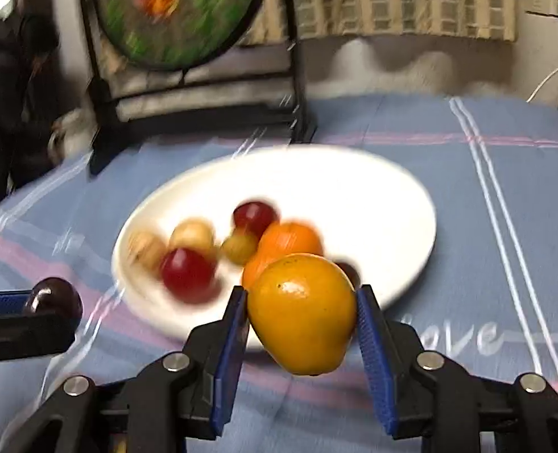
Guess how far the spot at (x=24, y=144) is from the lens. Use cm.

Around 138.5 centimetres.

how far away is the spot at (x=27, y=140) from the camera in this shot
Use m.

Around 1.359 metres.

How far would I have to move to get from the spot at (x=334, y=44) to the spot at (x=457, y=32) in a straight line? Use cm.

Around 39.5 centimetres.

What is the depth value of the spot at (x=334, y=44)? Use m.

Around 0.969 metres.

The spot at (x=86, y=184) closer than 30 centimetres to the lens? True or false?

False.

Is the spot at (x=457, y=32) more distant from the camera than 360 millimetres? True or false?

True.

